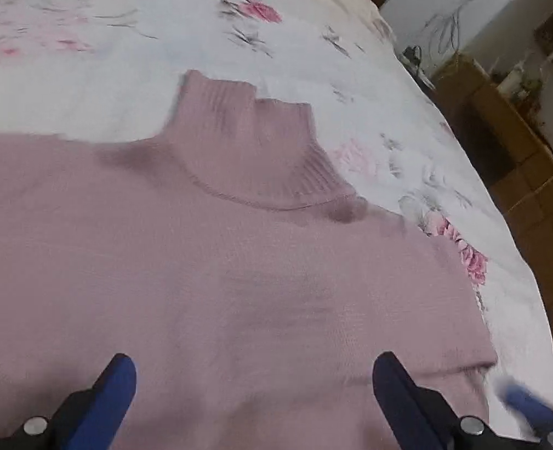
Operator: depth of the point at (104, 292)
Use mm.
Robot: Approx. 148 mm.
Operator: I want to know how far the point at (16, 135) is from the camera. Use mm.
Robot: Approx. 169 mm.
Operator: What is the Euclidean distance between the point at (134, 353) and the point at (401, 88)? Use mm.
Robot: Approx. 838 mm.
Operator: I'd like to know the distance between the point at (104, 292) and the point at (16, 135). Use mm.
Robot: Approx. 132 mm.
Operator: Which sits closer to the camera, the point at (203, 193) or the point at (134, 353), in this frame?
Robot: The point at (134, 353).
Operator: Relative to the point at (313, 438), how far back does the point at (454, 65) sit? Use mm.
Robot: Approx. 1627 mm.
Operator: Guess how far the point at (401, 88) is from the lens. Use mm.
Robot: Approx. 762 mm.
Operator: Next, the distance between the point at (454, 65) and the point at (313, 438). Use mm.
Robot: Approx. 2301 mm.
